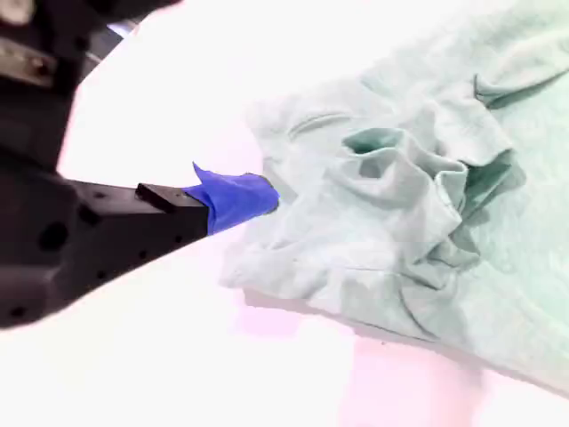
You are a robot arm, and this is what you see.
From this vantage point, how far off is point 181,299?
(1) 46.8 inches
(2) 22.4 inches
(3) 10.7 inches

(3) 10.7 inches

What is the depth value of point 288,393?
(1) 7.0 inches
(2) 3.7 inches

(1) 7.0 inches

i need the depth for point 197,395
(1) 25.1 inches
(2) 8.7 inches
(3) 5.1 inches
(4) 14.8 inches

(2) 8.7 inches

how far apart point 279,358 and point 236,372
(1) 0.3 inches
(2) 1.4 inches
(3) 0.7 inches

(2) 1.4 inches

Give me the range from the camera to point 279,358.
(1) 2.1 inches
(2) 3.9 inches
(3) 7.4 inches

(3) 7.4 inches

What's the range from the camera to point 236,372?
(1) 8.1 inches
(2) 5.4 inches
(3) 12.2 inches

(1) 8.1 inches

